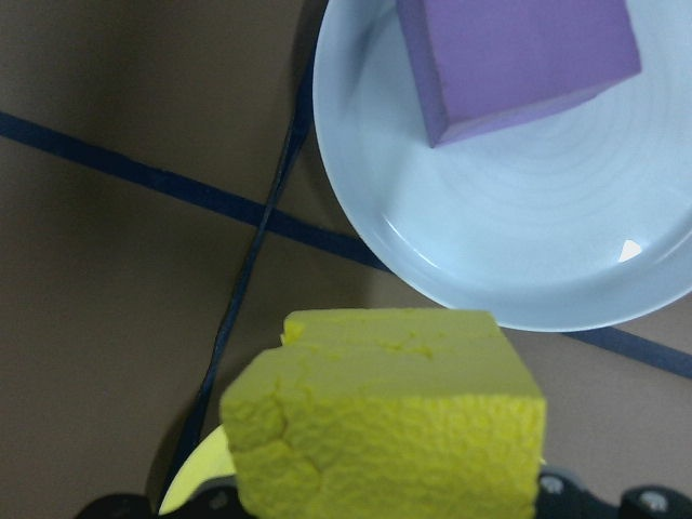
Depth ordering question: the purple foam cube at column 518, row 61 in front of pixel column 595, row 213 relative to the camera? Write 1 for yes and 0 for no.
1
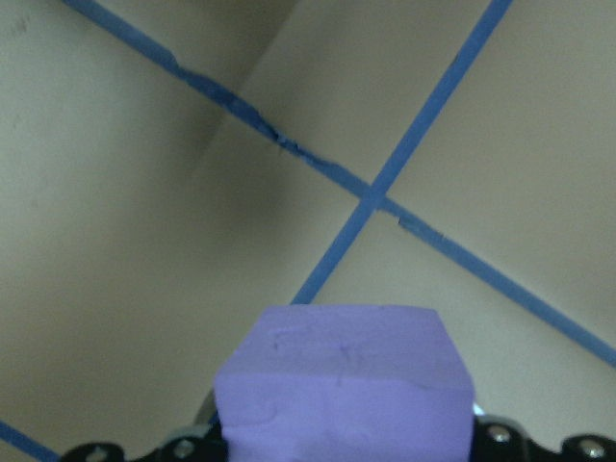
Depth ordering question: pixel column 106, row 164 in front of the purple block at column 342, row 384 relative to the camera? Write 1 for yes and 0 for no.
0
